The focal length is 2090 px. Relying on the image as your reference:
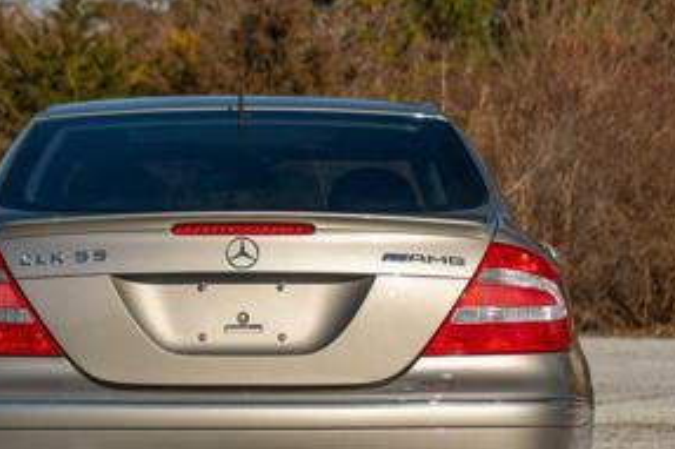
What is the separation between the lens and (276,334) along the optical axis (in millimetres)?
5269

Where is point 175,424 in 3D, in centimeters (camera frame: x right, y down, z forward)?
(-40, 50, 518)

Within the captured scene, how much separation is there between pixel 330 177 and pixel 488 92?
17322 millimetres

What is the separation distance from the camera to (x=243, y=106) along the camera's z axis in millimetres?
6421

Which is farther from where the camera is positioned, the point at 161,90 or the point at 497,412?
the point at 161,90

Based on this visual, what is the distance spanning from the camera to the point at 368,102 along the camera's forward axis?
6.63m

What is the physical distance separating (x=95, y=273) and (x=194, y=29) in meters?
29.1

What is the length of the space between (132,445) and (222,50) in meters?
22.0

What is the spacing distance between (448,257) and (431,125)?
42.2 inches

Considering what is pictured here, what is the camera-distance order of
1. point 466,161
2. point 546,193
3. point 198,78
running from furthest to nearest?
point 198,78 > point 546,193 > point 466,161

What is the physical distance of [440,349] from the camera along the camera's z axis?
5327 mm

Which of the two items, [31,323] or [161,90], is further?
[161,90]

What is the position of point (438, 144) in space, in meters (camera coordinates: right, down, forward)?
(0.30, -0.24, 6.26)

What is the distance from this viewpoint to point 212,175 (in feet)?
19.6

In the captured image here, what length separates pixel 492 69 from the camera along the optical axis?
1035 inches

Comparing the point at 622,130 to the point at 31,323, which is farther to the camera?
the point at 622,130

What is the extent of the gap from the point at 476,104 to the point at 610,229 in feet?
11.8

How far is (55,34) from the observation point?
3080 centimetres

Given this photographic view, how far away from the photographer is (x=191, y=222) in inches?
210

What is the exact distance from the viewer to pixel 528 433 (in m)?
5.35

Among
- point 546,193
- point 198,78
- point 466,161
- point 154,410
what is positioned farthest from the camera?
point 198,78

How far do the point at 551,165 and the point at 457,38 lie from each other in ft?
85.2

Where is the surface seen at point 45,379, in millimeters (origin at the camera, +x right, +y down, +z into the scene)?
(-739, 394, 5262)
